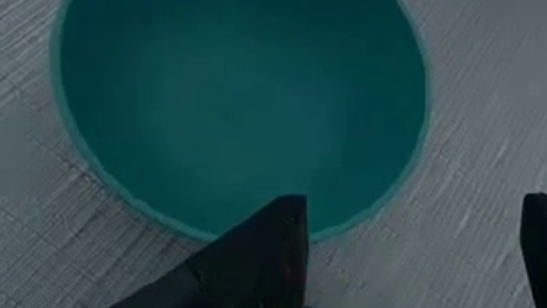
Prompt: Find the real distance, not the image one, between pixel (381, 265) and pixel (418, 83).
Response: 0.098 metres

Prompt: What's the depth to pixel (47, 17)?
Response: 0.296 metres

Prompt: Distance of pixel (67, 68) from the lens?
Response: 0.224 metres

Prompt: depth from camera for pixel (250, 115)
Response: 0.289 metres

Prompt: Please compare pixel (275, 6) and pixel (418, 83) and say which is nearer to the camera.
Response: pixel (418, 83)

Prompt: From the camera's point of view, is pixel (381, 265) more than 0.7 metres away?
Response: no

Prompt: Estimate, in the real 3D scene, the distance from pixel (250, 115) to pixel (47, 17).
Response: 0.108 metres

